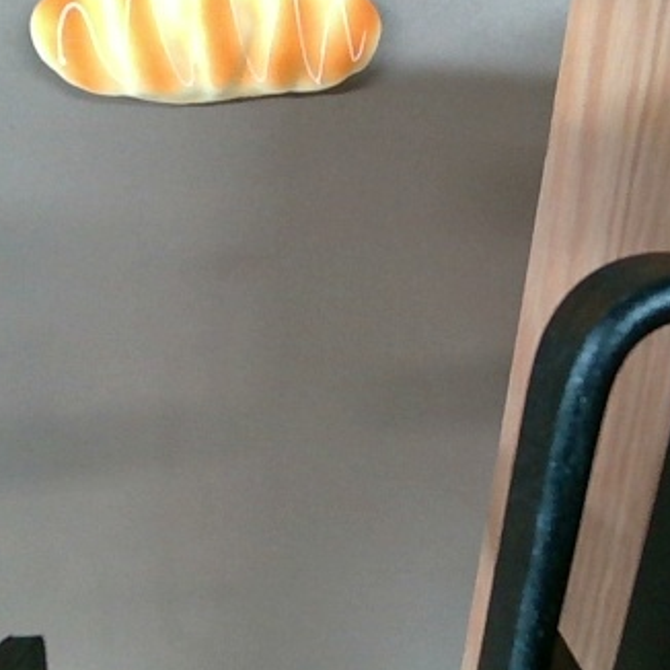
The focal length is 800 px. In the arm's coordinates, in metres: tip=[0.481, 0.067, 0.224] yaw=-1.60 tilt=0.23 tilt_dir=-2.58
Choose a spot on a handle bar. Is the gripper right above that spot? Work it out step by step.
Handle bar: pixel (586, 383)
Where the gripper would land: (244, 304)
Gap right in the image ≈ 0.043 m
Gap up in the image ≈ 0.063 m, after correcting for the viewing angle (in raw pixels, the point is below the landing spot)
Image right, in the arm's axes = (cos(yaw), sin(yaw)) = (cos(-1.60), sin(-1.60)) = (-0.029, -1.000)
Image up, in the arm's axes = (-sin(yaw), cos(yaw)) = (1.000, -0.029)
Move = gap right × image right + gap up × image up = 0.043 × (-0.029, -1.000) + 0.063 × (1.000, -0.029) = (0.062, -0.045) m
Goal = tip + move = (0.481, 0.067) + (0.062, -0.045) = (0.543, 0.022) m
Distance to move = √(0.062² + (-0.045)²) = 0.077 m
Lined up (within 0.02 m)? 0.077 ≥ 0.02, so no
